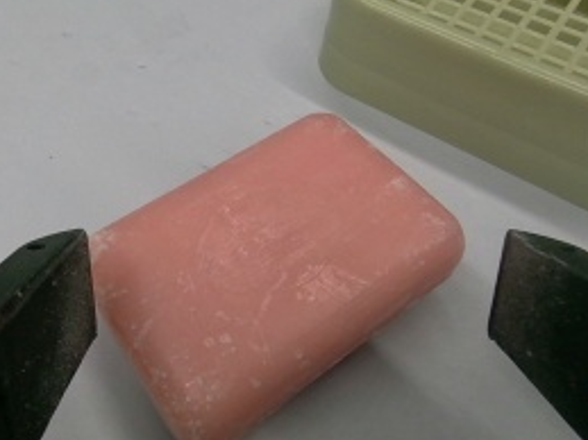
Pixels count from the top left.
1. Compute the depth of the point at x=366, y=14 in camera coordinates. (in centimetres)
about 15.1 cm
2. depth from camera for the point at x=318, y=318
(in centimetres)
about 9.9 cm
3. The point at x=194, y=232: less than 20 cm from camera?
yes
